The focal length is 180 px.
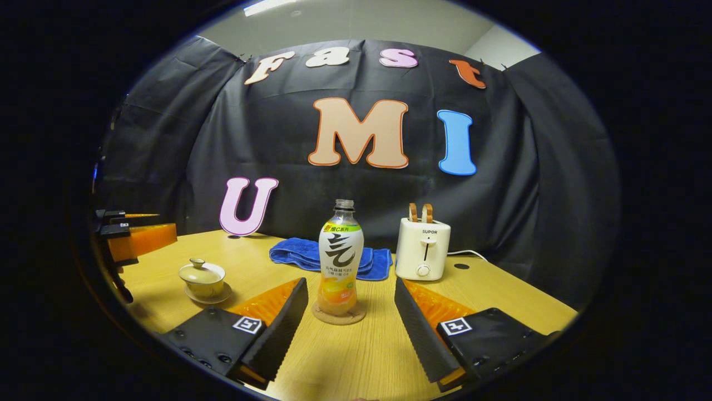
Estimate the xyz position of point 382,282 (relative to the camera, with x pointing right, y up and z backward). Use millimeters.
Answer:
(57, -198, -359)

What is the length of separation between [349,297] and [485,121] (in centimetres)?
83.8

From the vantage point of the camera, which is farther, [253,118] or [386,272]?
[253,118]

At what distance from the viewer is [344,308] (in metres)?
0.213

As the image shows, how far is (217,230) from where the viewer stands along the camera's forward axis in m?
0.624

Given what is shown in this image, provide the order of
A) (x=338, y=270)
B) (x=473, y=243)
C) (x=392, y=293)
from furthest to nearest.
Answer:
(x=473, y=243)
(x=392, y=293)
(x=338, y=270)

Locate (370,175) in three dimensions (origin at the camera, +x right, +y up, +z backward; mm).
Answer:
(45, 117, -601)

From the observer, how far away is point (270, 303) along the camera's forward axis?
0.088 metres

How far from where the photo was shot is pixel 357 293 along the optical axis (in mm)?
306

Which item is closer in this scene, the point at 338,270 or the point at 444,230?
the point at 338,270

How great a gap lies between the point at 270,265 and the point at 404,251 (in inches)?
12.93

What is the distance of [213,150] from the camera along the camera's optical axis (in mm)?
590

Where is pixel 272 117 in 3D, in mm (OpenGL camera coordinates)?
(-384, 447, -636)

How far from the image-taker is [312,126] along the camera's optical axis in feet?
2.072

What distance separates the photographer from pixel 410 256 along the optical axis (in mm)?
363

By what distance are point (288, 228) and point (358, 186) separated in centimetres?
34.5

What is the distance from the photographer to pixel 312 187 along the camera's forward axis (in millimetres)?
649

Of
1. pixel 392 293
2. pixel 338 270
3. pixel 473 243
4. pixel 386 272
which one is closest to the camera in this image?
pixel 338 270

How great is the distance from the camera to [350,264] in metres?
0.207

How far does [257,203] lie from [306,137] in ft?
1.178

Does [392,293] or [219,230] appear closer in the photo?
[392,293]

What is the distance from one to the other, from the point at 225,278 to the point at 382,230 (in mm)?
505

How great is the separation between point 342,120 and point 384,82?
311 millimetres
